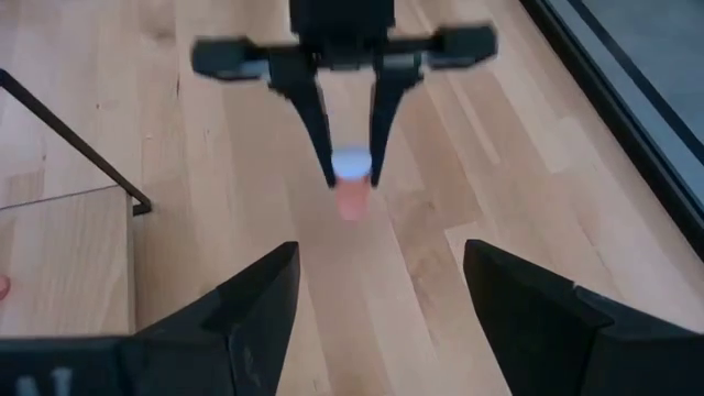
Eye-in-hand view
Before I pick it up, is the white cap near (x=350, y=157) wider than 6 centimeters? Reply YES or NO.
NO
